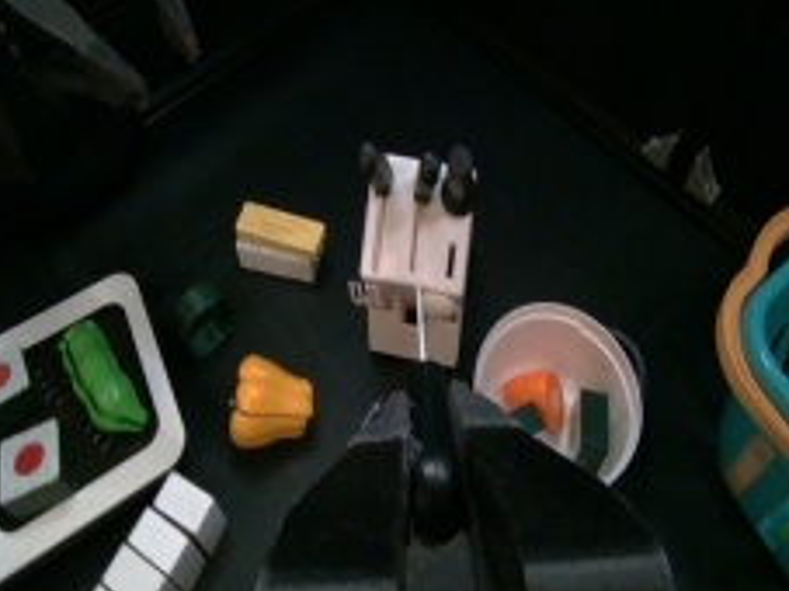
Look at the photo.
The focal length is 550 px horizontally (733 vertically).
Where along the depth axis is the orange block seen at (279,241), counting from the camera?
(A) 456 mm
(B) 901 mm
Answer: A
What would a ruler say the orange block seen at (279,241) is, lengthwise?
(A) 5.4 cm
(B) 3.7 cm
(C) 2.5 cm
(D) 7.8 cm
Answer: D
